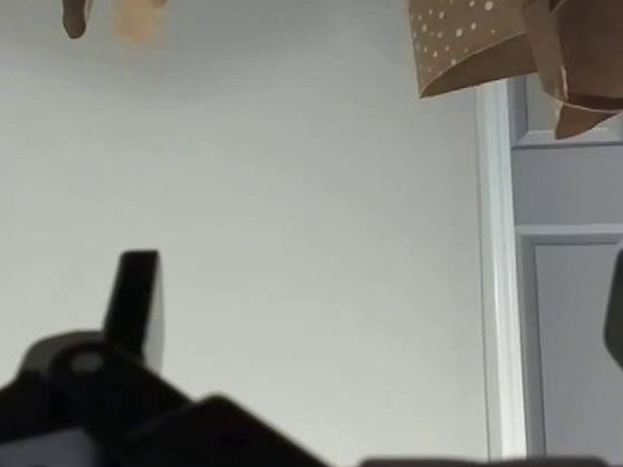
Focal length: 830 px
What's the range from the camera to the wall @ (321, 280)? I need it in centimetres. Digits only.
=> 86.6
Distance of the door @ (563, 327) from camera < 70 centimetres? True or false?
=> false
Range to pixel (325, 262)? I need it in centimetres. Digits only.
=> 87.5
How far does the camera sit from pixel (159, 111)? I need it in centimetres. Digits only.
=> 77.2
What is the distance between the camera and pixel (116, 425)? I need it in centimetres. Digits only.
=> 10.2
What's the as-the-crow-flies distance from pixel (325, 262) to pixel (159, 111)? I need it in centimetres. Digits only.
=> 23.8
